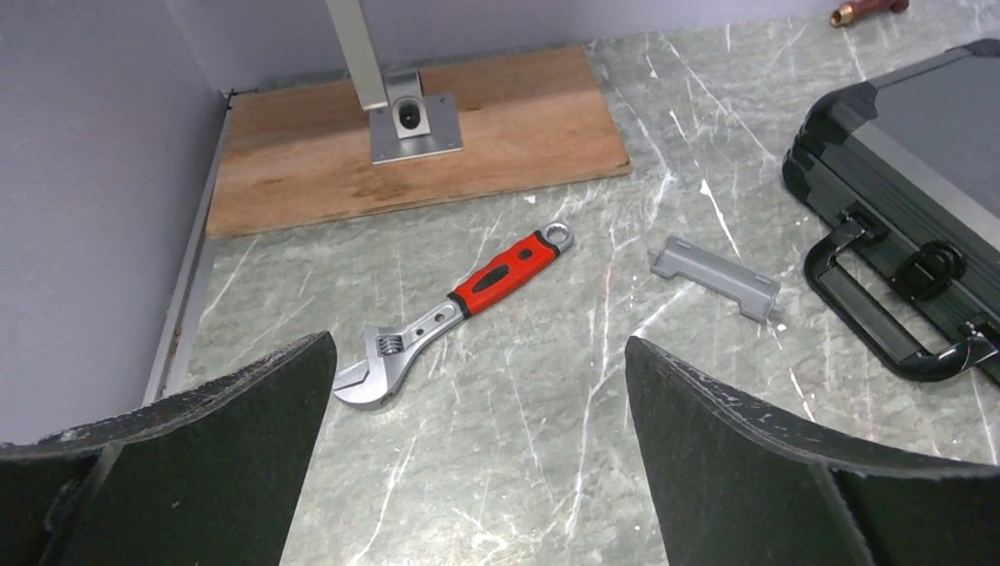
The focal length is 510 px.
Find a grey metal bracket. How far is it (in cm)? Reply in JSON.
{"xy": [682, 258], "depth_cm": 46.3}
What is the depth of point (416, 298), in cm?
46.6
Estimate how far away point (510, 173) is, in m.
0.530
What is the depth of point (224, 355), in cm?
44.7
